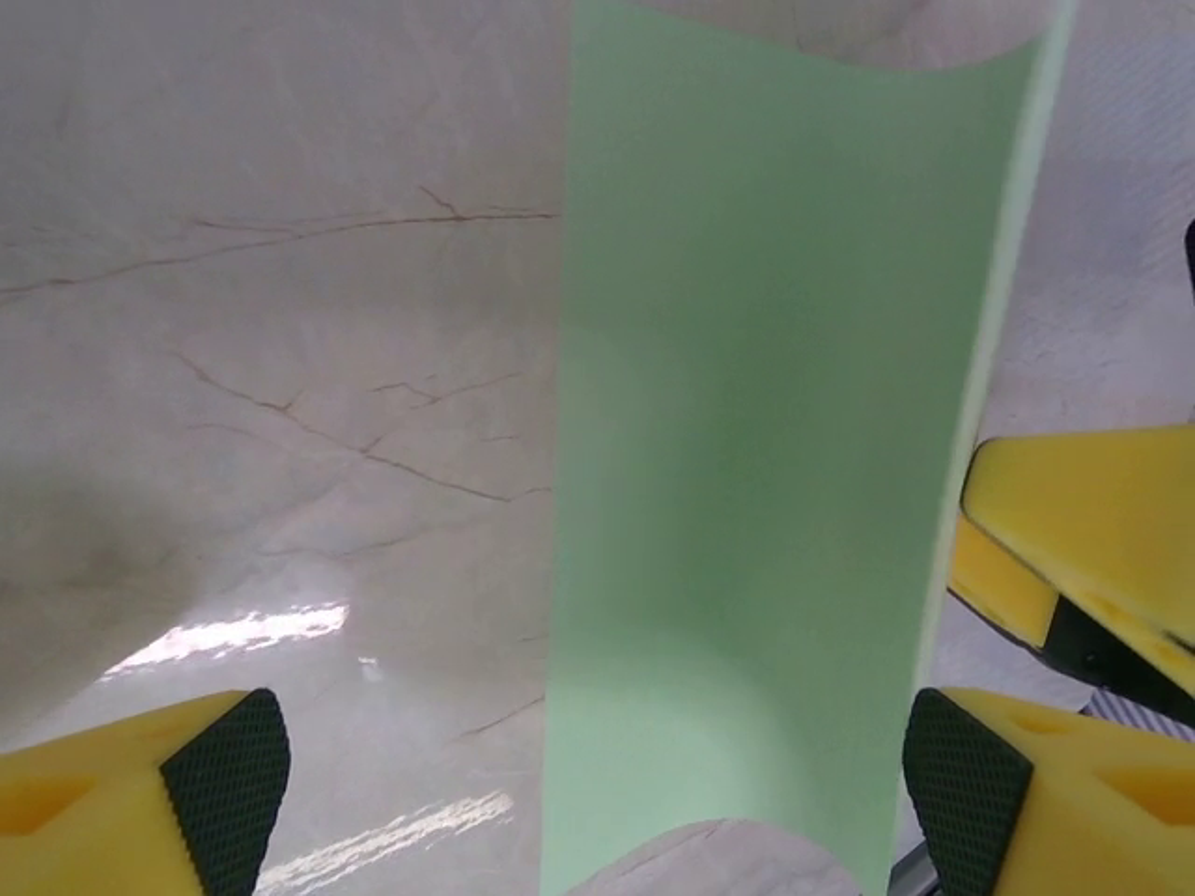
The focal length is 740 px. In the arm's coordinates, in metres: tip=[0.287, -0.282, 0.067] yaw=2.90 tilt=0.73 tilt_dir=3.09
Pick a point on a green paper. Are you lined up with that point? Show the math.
Green paper: pixel (794, 224)
Where the gripper would land if it went straight down: (404, 586)
Offset right in the image ≈ 0.098 m
Offset up in the image ≈ 0.058 m
Image right, in the arm's axes = (cos(yaw), sin(yaw)) = (cos(2.90), sin(2.90)) = (-0.971, 0.239)
Image up, in the arm's axes = (-sin(yaw), cos(yaw)) = (-0.239, -0.971)
Move = offset right × image right + offset up × image up = 0.098 × (-0.971, 0.239) + 0.058 × (-0.239, -0.971) = (-0.109, -0.033) m
Goal = tip + move = (0.287, -0.282) + (-0.109, -0.033) = (0.178, -0.315) m
Length of the move = √((-0.109)² + (-0.033)²) = 0.114 m
Lined up (within 0.02 m)? 0.114 ≥ 0.02, so no
